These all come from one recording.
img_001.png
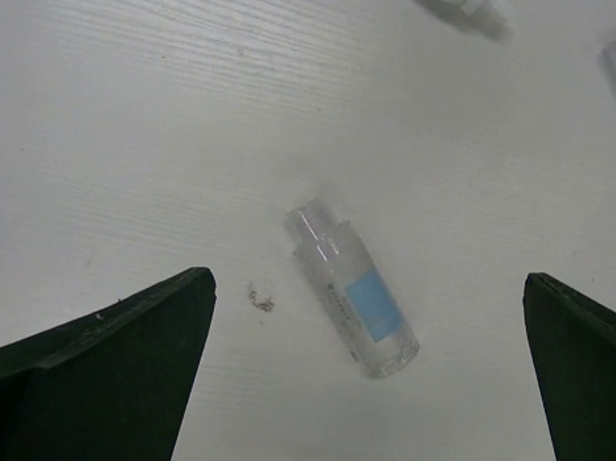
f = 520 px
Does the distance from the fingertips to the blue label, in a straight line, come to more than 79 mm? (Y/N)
Y.
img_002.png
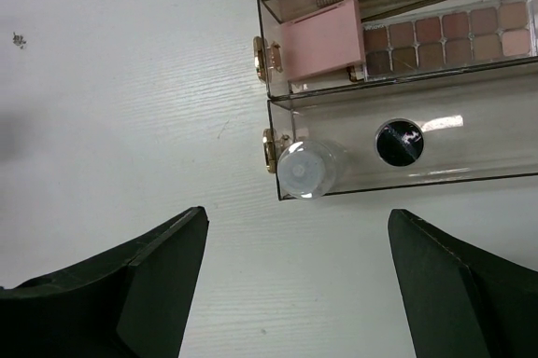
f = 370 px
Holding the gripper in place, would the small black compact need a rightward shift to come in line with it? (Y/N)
N.
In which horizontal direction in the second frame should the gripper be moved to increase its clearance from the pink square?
left
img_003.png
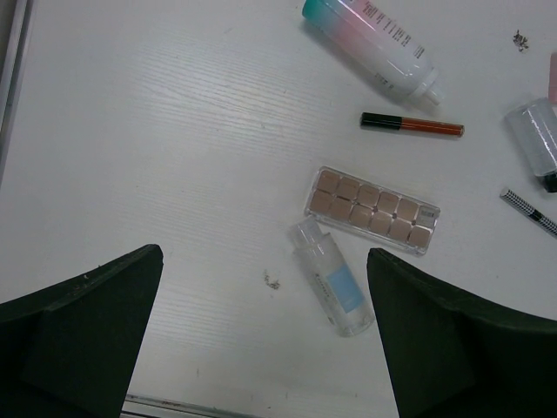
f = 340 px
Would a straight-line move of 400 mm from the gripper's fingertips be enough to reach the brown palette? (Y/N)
Y.
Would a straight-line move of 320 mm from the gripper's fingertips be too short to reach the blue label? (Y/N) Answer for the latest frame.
N.
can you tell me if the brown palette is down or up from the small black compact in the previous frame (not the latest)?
up
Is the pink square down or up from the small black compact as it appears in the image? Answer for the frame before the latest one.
up
